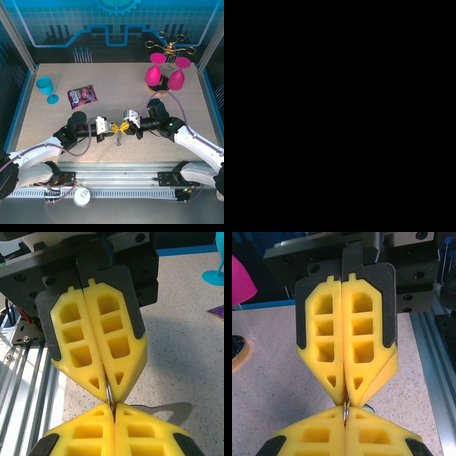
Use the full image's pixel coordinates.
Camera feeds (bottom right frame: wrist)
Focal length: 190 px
the key @ (346, 410) separation from fingertips: 1.1 cm.
